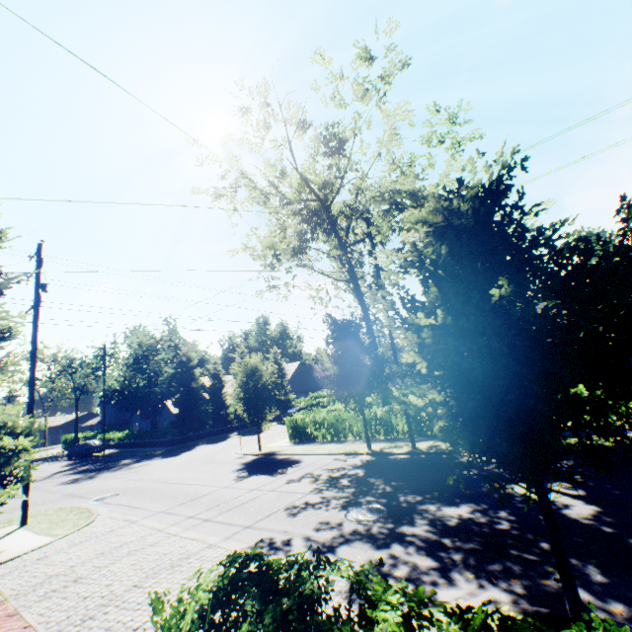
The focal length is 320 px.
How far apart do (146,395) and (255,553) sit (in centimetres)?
3779

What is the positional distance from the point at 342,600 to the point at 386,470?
7564mm

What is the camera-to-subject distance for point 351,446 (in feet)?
57.1

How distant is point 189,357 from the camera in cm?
3678

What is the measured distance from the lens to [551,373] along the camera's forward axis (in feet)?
12.2

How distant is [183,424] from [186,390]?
3559 mm

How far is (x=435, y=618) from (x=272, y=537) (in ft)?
21.8

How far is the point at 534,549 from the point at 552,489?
327cm

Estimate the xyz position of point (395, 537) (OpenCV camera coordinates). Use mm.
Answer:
(1738, 4848, 6910)

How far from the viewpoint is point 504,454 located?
155 inches

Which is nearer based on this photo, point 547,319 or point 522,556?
point 547,319

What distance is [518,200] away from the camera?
161 inches

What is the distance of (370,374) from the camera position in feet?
53.7

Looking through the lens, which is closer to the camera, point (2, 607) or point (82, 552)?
point (2, 607)

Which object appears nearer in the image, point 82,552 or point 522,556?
point 522,556

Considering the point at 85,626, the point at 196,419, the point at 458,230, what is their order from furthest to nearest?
1. the point at 196,419
2. the point at 85,626
3. the point at 458,230

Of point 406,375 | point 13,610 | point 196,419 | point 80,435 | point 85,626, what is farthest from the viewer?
point 80,435

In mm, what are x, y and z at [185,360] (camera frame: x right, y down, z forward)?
(-14854, 5101, 35875)

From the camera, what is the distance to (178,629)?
2.66 m

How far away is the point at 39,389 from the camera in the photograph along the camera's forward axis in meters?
72.9

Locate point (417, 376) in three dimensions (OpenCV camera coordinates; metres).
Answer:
(1.51, 0.90, 4.70)

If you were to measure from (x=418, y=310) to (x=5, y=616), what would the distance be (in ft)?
31.9

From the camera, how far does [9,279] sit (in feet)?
37.2
